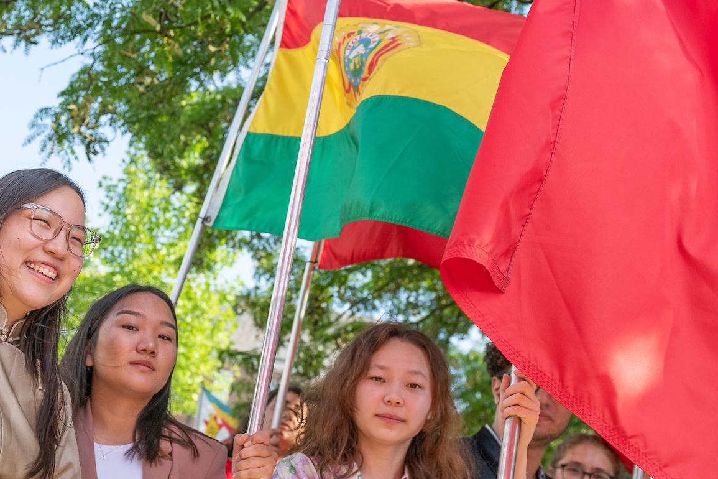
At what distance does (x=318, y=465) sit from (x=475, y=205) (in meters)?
0.97

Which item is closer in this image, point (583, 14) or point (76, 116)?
point (583, 14)

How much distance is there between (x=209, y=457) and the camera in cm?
386

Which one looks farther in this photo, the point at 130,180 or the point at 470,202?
the point at 130,180

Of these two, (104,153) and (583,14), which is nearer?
(583,14)

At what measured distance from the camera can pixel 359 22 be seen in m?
5.14

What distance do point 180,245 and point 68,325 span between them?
626 inches

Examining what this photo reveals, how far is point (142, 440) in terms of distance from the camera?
3.68m

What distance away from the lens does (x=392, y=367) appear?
3588 mm

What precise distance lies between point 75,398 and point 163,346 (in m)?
0.34

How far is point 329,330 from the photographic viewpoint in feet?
35.6

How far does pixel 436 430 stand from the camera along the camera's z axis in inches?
143

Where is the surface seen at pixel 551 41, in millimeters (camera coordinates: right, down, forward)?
(551, -569, 3315)

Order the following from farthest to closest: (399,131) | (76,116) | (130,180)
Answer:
(130,180) > (76,116) > (399,131)

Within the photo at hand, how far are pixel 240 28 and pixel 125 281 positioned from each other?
52.4 ft

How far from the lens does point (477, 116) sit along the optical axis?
190 inches

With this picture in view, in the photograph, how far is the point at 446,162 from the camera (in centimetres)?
481

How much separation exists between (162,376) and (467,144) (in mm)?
1766

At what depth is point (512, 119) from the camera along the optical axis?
10.5ft

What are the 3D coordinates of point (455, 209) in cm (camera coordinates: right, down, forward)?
(40, -13, 487)

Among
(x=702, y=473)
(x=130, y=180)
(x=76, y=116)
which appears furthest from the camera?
(x=130, y=180)

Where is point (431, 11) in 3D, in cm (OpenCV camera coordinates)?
(34, -105, 527)

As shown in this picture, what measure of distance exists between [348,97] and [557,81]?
5.97ft
